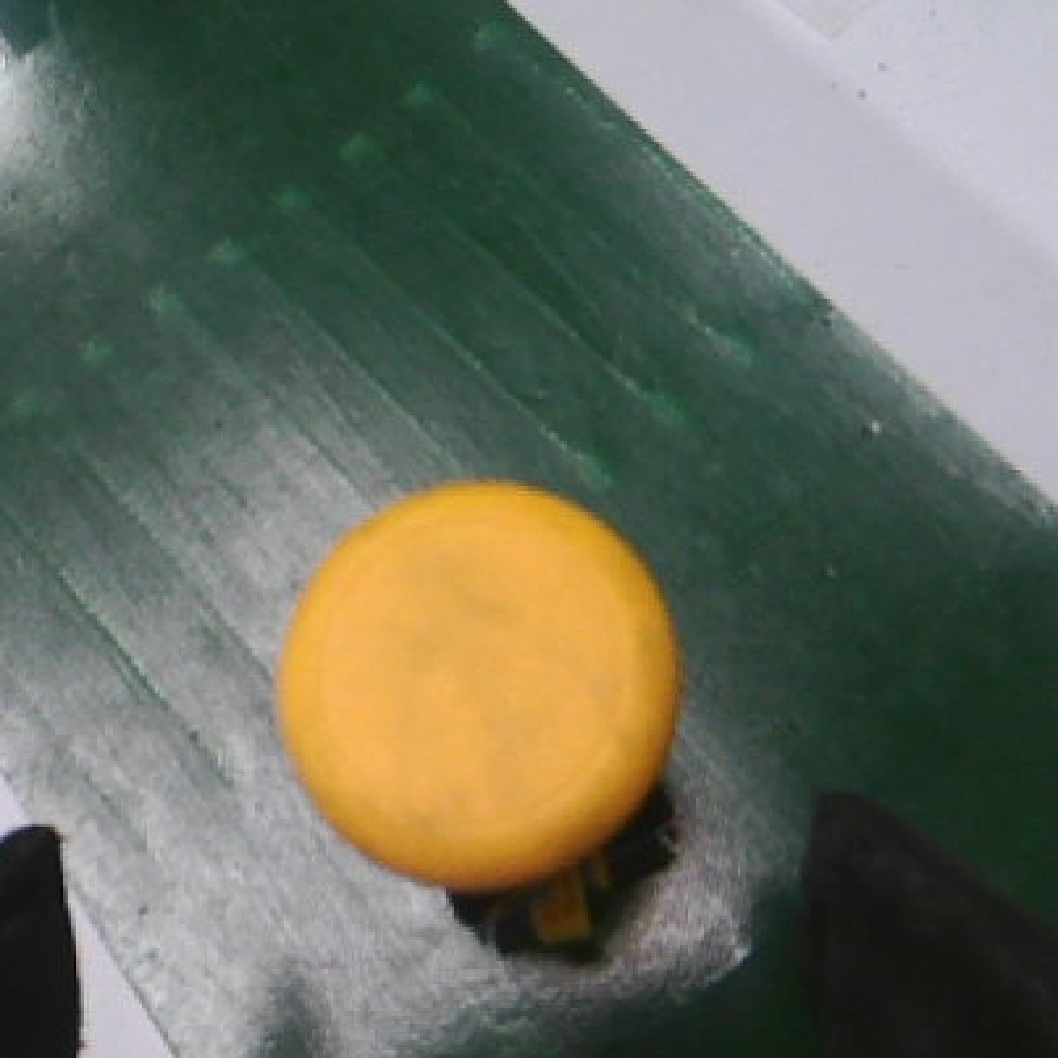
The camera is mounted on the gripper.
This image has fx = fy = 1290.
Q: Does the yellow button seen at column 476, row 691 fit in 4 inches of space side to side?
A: yes
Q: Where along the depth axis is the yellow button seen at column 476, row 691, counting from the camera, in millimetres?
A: 126 millimetres
